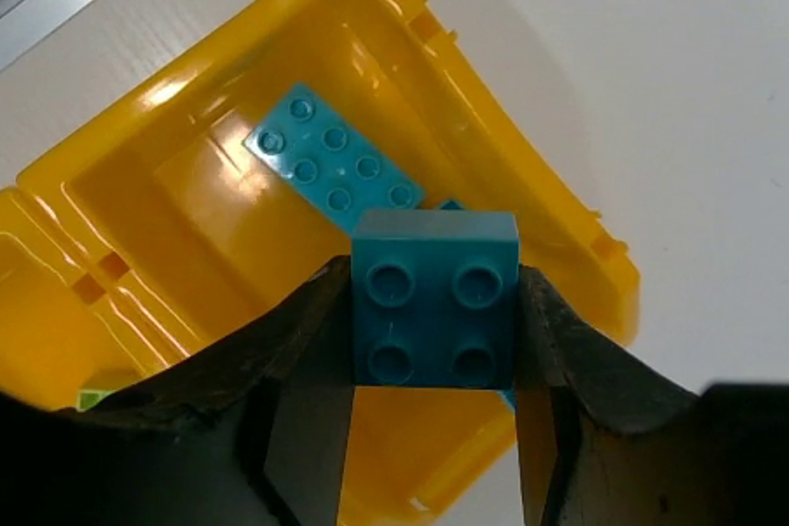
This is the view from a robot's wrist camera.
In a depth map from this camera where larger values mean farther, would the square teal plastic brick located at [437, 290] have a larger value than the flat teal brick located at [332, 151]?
No.
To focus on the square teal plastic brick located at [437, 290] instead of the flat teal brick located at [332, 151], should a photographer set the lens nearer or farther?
Nearer.
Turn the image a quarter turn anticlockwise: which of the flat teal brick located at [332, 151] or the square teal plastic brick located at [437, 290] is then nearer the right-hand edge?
The square teal plastic brick.
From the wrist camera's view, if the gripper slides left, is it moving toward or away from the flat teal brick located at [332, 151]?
Toward.
